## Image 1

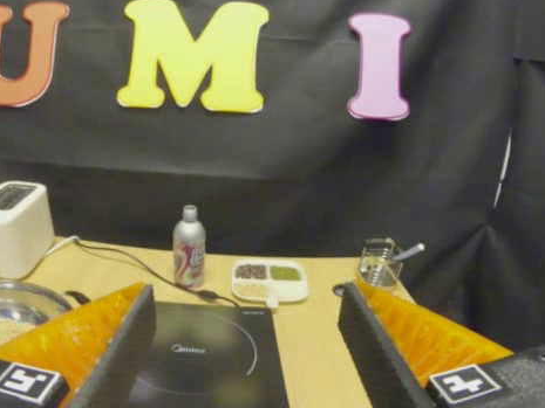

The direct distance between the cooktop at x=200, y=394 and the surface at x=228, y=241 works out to 0.624 m.
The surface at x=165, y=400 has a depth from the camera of 0.427 m.
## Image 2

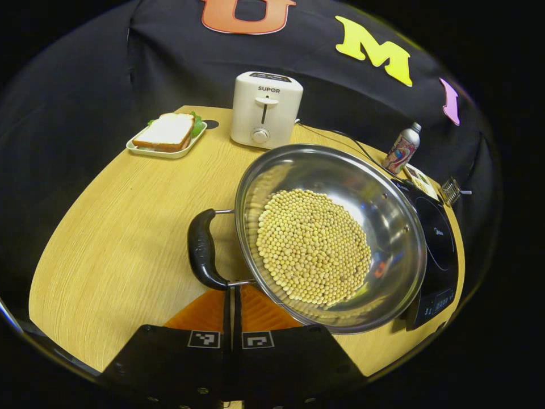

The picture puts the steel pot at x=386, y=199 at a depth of 0.248 m.
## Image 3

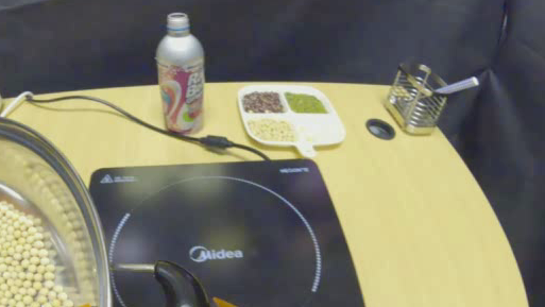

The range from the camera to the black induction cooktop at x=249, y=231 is 0.340 m.
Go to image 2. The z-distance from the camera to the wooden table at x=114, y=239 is 0.152 m.
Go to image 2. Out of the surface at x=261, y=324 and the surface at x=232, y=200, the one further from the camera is the surface at x=232, y=200.
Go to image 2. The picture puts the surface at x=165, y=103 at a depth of 0.459 m.
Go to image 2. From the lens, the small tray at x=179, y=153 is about 0.257 m away.
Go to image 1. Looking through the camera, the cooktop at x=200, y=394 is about 0.448 m away.
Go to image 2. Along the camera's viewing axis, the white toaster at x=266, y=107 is 0.259 m out.
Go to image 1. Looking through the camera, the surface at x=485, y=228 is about 1.087 m away.
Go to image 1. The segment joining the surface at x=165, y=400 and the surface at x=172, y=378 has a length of 0.049 m.
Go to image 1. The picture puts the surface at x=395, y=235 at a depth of 1.085 m.
